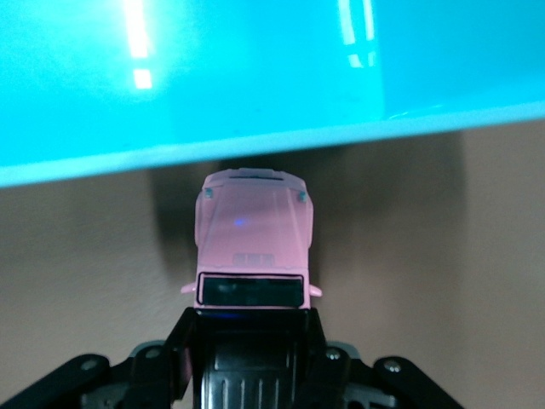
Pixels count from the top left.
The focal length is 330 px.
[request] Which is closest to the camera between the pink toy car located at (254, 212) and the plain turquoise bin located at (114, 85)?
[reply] The pink toy car is closer to the camera.
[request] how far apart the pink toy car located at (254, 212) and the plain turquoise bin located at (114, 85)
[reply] Approximately 10.0 cm.
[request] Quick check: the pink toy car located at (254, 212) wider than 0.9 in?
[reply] Yes
